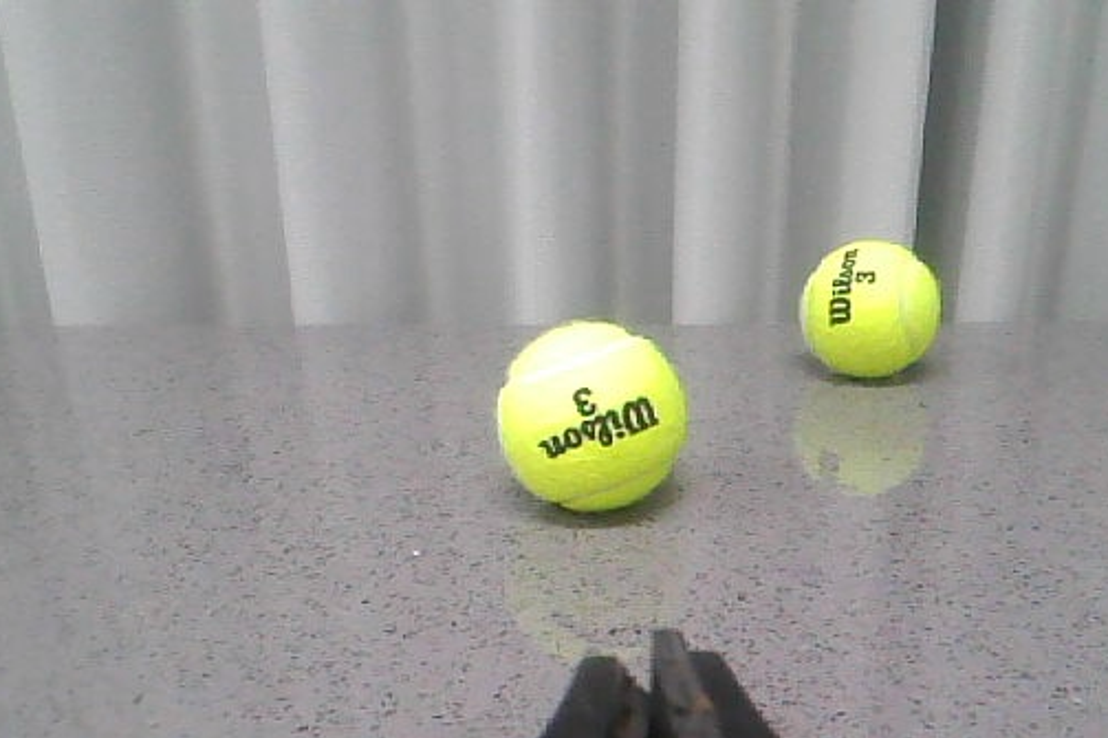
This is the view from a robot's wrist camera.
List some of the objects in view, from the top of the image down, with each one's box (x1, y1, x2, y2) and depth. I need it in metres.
- yellow tennis ball: [800, 240, 941, 379]; 0.510 m
- yellow tennis ball: [498, 322, 687, 511]; 0.359 m

